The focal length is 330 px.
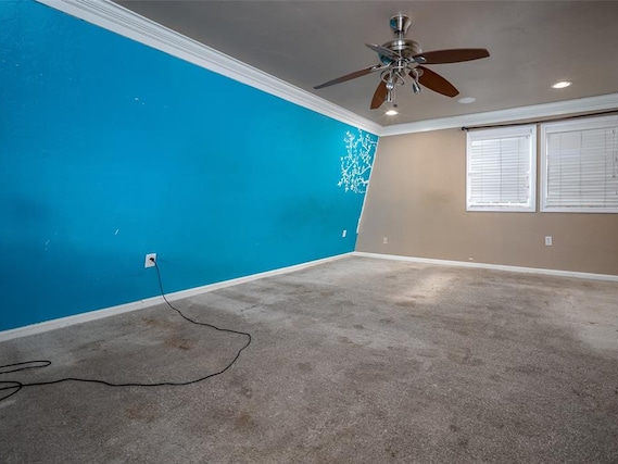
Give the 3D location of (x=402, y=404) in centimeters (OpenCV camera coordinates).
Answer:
(45, 83, 159)

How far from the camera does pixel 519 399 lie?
5.29 ft

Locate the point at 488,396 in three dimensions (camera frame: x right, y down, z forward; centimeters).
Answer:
(91, 83, 164)

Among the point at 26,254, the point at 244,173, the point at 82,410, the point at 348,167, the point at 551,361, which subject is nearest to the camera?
the point at 82,410

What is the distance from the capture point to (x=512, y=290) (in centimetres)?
371

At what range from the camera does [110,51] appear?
2518 millimetres

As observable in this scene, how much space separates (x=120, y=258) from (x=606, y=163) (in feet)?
18.6

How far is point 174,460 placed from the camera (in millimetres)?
1264

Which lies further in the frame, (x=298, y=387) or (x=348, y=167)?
(x=348, y=167)

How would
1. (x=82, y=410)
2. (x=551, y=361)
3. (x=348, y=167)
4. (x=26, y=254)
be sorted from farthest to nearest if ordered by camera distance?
(x=348, y=167) → (x=26, y=254) → (x=551, y=361) → (x=82, y=410)

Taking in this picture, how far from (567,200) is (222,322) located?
15.4 ft

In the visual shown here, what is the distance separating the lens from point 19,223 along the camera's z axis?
229cm

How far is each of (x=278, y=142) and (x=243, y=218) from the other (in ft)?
3.30

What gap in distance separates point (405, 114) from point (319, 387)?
4398 millimetres

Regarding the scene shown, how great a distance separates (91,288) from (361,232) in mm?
4541

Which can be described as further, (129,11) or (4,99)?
(129,11)

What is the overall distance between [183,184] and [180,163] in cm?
19

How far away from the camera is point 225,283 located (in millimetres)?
3851

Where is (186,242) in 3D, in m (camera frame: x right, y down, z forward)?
(-1.22, 0.11, 3.37)

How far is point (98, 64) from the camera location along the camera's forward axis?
2.47 m

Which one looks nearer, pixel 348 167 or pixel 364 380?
pixel 364 380

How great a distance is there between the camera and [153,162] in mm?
2927

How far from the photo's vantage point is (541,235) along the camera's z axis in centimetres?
460
